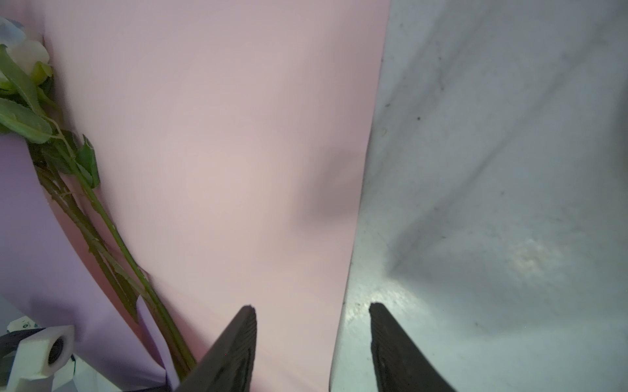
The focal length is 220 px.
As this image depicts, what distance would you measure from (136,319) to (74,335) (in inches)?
1.94

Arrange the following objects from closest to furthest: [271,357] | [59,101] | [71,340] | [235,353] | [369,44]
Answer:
[235,353] < [369,44] < [271,357] < [71,340] < [59,101]

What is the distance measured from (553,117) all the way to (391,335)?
3.57 inches

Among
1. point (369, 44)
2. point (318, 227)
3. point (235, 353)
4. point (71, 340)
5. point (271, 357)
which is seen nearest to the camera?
point (235, 353)

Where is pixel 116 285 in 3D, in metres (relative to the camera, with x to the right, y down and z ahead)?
(-0.224, 0.103, 0.254)

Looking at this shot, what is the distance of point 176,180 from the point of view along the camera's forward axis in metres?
0.18

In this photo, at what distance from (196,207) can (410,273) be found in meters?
0.16

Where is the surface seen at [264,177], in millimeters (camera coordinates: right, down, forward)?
(-29, -8, 141)

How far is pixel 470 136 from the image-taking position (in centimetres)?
8.9

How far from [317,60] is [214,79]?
0.07 metres

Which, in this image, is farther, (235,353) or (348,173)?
(348,173)

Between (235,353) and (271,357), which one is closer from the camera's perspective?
(235,353)

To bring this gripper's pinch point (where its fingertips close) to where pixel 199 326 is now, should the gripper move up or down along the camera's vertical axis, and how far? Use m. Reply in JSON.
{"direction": "down", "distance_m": 0.075}

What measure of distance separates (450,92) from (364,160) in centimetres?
4.3

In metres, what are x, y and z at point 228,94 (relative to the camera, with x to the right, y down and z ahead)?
(-0.052, -0.057, 0.140)

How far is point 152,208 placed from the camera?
8.37 inches

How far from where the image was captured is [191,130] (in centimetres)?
16.4

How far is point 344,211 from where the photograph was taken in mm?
121

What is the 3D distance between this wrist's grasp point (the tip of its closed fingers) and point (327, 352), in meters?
0.07

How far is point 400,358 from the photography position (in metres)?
0.06

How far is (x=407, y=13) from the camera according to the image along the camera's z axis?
91 millimetres

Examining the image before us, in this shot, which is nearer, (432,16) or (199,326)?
(432,16)

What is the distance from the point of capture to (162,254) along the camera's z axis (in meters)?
0.22

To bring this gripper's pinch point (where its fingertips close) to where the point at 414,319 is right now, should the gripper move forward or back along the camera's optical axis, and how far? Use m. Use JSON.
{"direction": "forward", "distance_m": 0.020}

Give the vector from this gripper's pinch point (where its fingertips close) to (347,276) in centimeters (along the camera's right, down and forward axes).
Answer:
(2.3, -0.3, 3.4)

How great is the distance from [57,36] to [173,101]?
20.7cm

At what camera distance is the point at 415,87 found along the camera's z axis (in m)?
0.10
